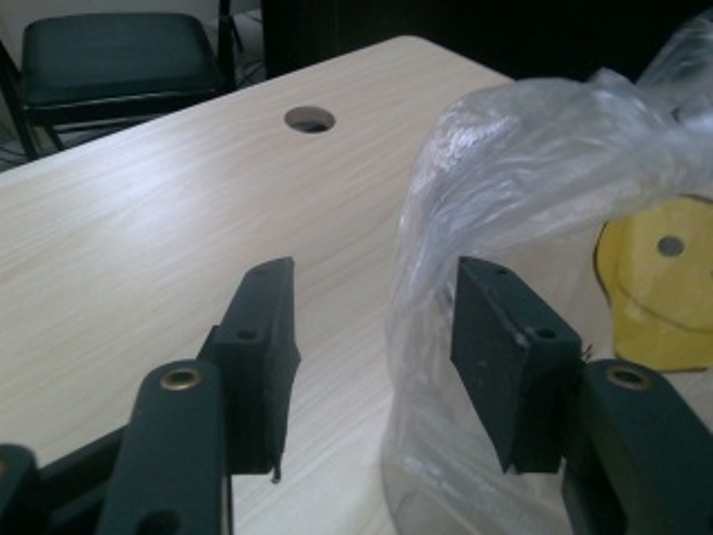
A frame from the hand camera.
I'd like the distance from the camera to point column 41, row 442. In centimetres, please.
About 23.5 centimetres
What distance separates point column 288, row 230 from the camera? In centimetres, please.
About 35.9 centimetres
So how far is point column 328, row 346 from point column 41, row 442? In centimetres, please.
About 16.0 centimetres
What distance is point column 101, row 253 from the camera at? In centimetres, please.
About 32.2 centimetres
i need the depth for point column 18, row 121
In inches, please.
About 35.0 inches
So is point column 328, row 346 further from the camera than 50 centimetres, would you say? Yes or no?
No
